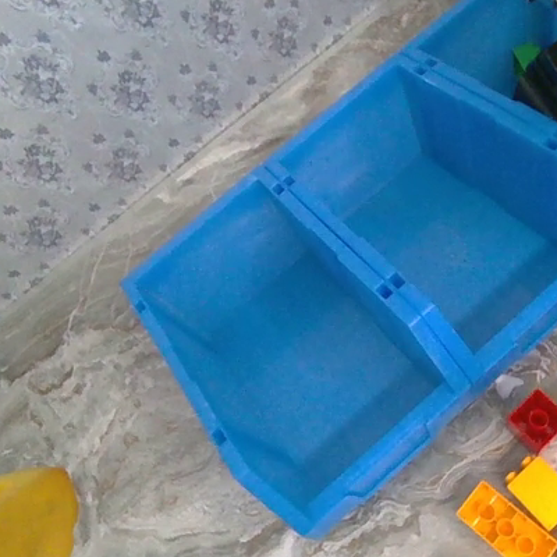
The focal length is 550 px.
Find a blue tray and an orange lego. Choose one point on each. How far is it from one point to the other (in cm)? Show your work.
Blue tray: pixel (375, 275), depth ≈ 36.6 cm
Orange lego: pixel (507, 529), depth ≈ 38.5 cm
Difference across the image ≈ 20.4 cm
Depth difference = 38.5 - 36.6 = 1.9 cm
Total distance = √(difference across the image² + depth difference²) = √(20.4² + 1.9²) = 20.5 cm
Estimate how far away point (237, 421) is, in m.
0.398
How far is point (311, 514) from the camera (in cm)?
34.5
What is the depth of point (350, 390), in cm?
45.3
